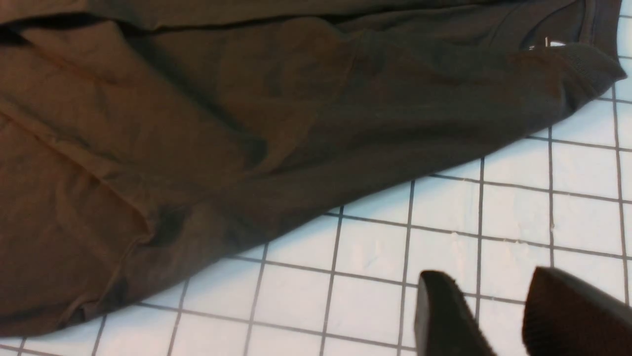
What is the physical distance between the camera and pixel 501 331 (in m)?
0.289

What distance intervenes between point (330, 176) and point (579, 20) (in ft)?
0.795

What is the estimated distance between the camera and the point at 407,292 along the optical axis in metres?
0.298

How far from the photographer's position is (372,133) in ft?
1.099

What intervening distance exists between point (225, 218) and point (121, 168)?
0.296 ft

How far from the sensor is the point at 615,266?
0.301 m

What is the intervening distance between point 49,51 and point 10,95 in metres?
0.047

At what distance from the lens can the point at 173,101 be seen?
0.350m

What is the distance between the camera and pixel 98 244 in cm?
31.4

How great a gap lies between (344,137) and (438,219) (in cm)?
9.1

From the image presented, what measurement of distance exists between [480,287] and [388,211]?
0.078 metres

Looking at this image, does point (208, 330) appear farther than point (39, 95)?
No

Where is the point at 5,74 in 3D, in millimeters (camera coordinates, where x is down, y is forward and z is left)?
(-91, 366, 262)

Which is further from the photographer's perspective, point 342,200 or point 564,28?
point 564,28

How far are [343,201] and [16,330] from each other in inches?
9.19

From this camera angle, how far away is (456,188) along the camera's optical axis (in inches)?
12.68

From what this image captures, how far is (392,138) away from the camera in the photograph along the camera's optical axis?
0.333 meters

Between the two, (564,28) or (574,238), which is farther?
(564,28)

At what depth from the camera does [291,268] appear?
307mm

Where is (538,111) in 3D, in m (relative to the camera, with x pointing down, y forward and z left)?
(-0.055, 0.333, -0.158)

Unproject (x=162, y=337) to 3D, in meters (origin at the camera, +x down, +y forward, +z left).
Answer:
(0.099, 0.293, 0.106)
